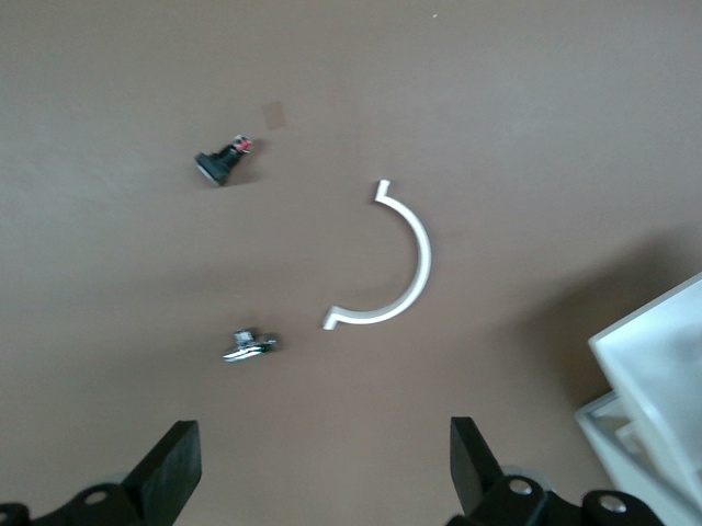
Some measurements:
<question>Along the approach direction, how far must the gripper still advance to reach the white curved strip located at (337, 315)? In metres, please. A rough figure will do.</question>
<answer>0.36 m</answer>
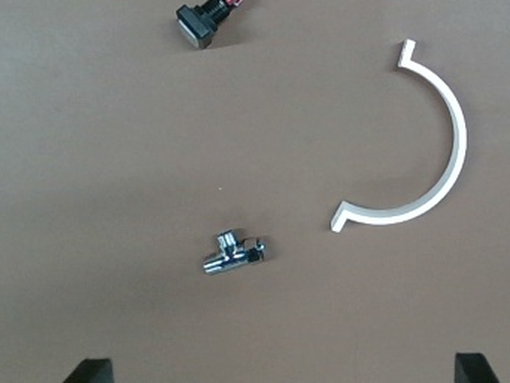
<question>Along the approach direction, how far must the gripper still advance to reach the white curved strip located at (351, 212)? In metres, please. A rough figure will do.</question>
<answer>0.39 m</answer>
